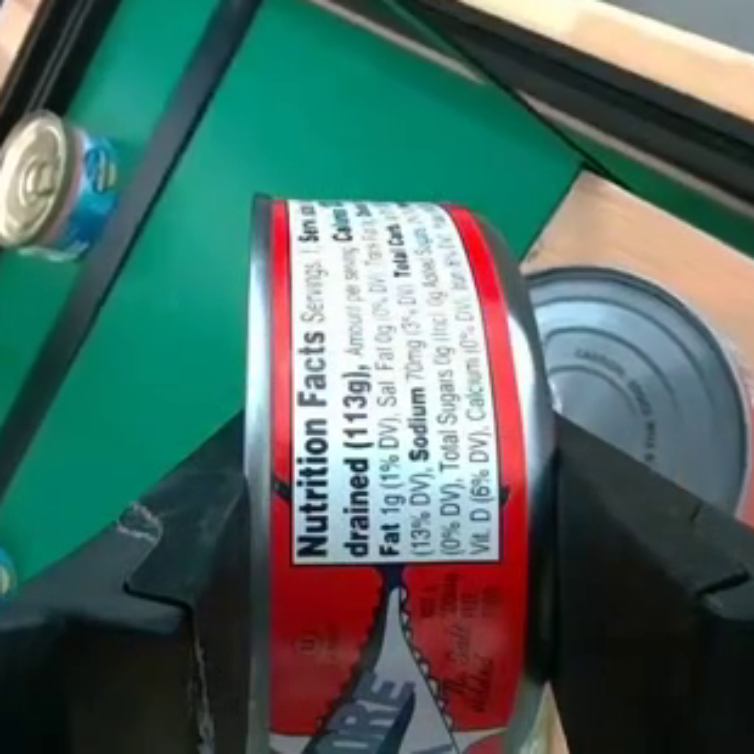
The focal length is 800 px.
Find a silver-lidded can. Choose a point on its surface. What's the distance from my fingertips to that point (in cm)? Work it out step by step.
Where the fingertips would meet: at (407, 448), depth ≈ 10.9 cm
Silver-lidded can: at (54, 169), depth ≈ 45.9 cm
Ahead = object depth - fingertip depth = 45.9 - 10.9 = 35.0 cm
Right of the fingertips ≈ -17.0 cm
Down from the fingertips ≈ -10.2 cm
Straight-line distance = sqrt(ahead^2 + right^2 + down^2) = sqrt(35.0^2 + (-17.0)^2 + (-10.2)^2) = 40.2 cm
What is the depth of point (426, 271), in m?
0.097
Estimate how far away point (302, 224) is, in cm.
10.2
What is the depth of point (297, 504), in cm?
8.1
